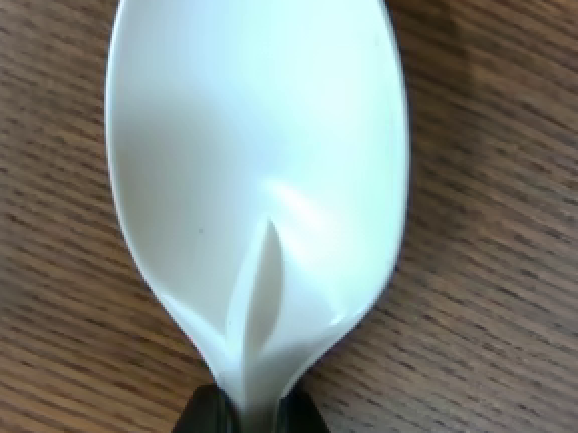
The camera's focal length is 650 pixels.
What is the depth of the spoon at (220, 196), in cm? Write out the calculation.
Physical size ≈ 3.7 cm
Edges: (115, 196), (406, 196)
Apparent size = 406 - 115 = 291 px
Depth = focal length * physical size / apparent size = 650 * 3.7 / 291 = 8.3 cm
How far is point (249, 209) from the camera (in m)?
0.08
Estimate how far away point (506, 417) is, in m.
0.09
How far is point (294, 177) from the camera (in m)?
0.08
